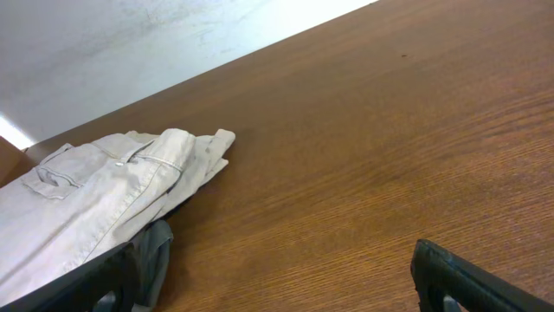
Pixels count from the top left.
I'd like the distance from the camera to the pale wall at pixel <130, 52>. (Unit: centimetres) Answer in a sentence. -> The z-distance from the camera to the pale wall at pixel <130, 52> is 55.3 cm.
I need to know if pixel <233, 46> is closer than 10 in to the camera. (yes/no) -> no
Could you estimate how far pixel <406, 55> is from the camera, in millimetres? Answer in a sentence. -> The depth of pixel <406, 55> is 396 mm.
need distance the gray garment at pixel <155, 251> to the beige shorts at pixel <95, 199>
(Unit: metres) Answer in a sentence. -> The estimated distance from the beige shorts at pixel <95, 199> to the gray garment at pixel <155, 251> is 0.071 m.
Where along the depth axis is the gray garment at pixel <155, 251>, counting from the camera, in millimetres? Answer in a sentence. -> The depth of the gray garment at pixel <155, 251> is 265 mm.
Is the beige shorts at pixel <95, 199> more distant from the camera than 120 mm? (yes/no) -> yes
